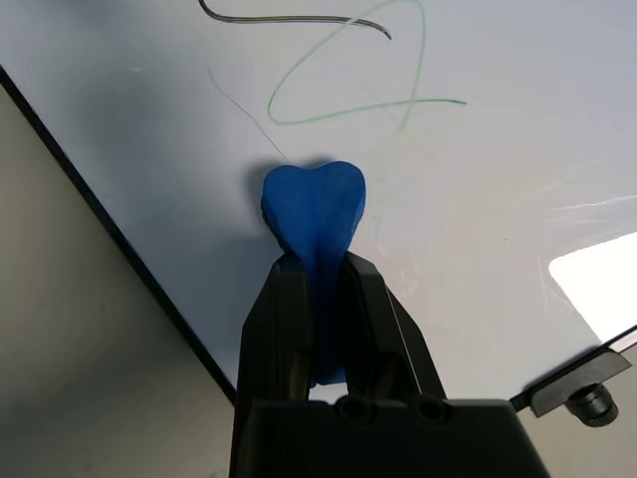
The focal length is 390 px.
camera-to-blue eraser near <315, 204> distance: 5.4 in
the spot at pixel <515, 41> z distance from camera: 6.1 in
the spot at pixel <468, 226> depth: 6.2 in
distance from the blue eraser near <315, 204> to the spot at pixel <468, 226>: 2.6 in
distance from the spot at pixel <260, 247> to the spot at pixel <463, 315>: 3.4 in
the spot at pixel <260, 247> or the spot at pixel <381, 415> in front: the spot at pixel <381, 415>
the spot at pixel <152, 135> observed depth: 6.1 in
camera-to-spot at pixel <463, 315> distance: 6.3 in
